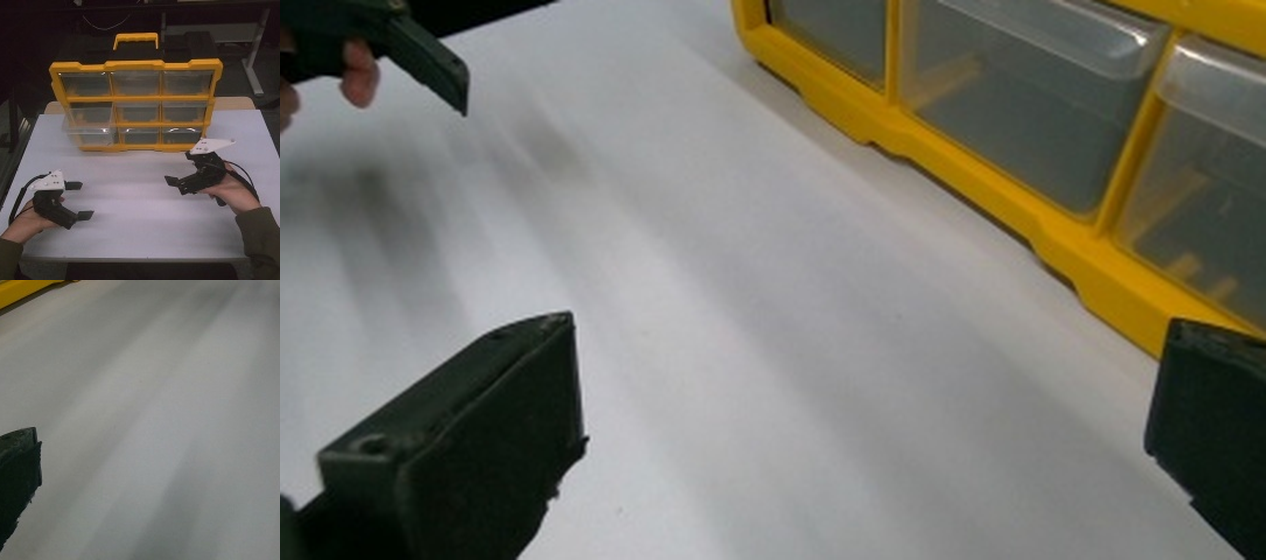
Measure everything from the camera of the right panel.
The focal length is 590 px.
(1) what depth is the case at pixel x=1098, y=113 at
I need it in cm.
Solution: approx. 19.8 cm
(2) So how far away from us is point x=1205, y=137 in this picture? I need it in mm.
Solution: approx. 171 mm
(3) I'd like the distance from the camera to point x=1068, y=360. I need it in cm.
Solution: approx. 21.4 cm
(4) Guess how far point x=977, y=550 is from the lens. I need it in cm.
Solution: approx. 17.5 cm
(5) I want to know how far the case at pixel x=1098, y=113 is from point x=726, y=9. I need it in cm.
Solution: approx. 32.4 cm
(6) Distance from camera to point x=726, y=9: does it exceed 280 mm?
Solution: yep
